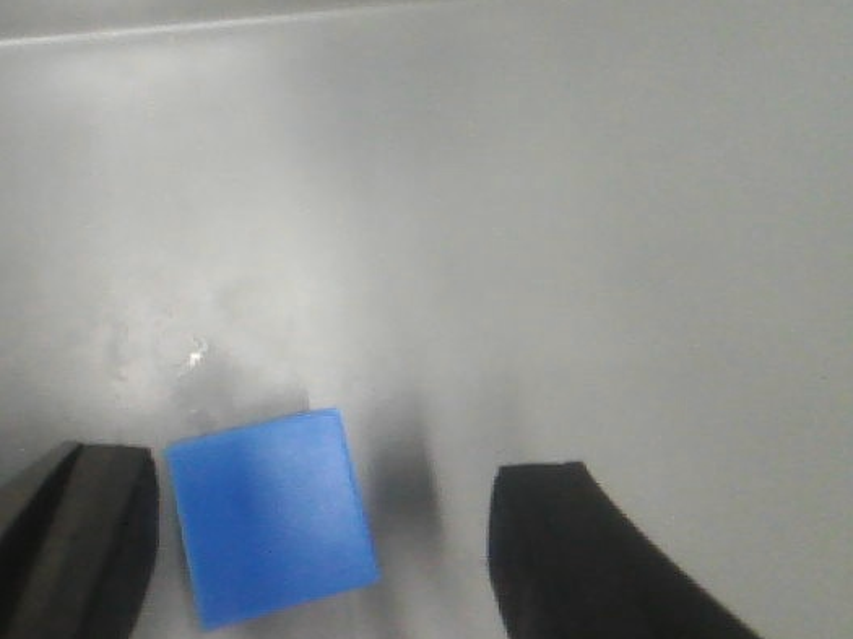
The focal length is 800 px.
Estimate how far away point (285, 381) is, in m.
0.195
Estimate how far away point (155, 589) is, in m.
0.186
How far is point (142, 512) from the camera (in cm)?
10.8
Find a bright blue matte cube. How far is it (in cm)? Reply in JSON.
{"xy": [268, 503], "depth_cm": 15.6}
